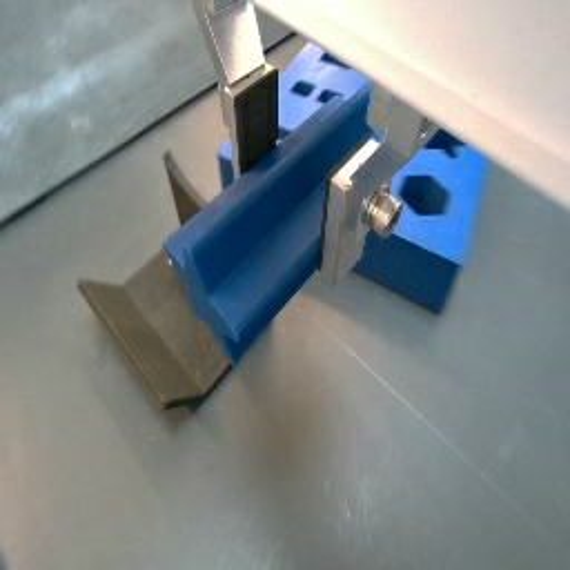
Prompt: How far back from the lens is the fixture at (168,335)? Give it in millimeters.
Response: It's about 288 millimeters away.

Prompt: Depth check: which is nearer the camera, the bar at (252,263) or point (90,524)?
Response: The bar at (252,263) is in front.

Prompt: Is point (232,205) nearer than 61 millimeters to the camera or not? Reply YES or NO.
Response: NO

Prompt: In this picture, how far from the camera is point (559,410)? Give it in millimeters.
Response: About 255 millimeters from the camera.

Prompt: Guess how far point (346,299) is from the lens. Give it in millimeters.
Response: 309 millimeters.

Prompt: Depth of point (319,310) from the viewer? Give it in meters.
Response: About 0.304 meters from the camera.

